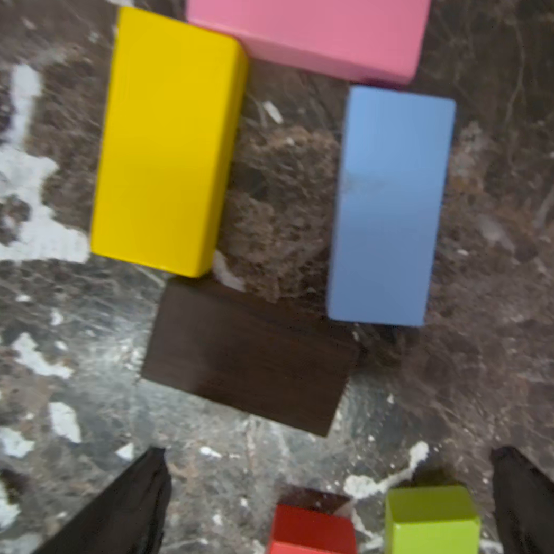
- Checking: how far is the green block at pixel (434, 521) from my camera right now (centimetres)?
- 12.0 cm.
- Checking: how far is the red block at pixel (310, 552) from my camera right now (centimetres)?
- 11.8 cm.
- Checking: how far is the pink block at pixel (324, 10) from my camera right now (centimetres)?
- 9.1 cm.
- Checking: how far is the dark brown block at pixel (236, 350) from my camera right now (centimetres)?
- 10.5 cm.
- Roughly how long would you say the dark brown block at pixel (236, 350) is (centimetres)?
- 5.8 cm.
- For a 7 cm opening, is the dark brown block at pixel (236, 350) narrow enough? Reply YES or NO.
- YES.
